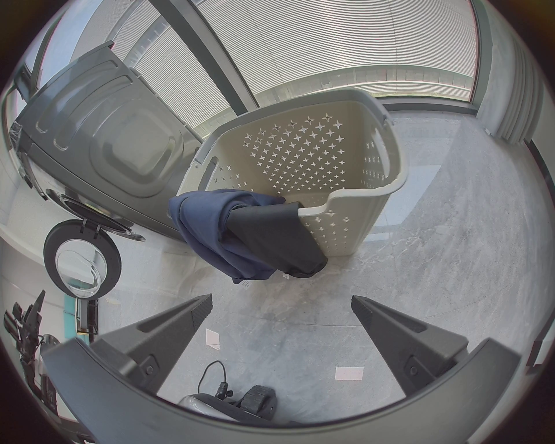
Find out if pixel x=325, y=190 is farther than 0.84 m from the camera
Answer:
No
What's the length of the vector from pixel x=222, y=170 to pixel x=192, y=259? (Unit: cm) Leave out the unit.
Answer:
52.2
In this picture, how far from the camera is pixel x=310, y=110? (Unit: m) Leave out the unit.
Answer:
0.267
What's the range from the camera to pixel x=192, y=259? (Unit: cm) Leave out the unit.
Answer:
67.7
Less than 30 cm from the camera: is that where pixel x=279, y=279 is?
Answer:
No
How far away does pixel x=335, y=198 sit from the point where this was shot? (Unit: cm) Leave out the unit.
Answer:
14.2
